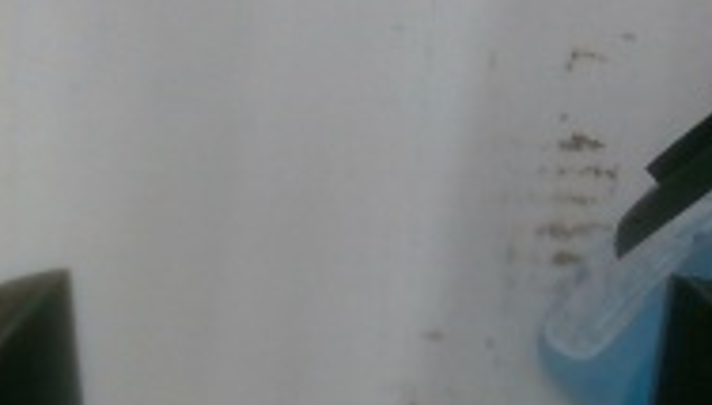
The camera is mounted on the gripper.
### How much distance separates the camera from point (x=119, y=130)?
35.4 centimeters or so.

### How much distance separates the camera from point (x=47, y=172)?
I'd estimate 35.7 centimeters.

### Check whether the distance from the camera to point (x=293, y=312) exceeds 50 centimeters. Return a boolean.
false

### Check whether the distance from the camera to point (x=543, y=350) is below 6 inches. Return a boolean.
false

